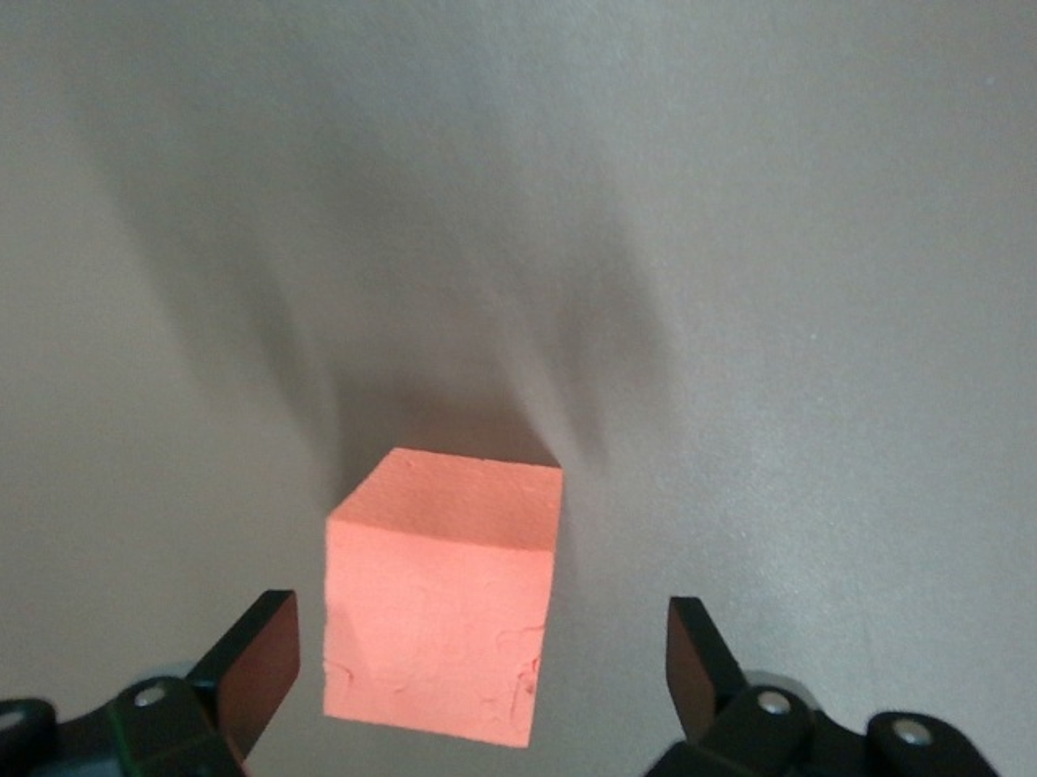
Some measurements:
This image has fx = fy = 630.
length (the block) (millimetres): 81
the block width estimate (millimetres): 58
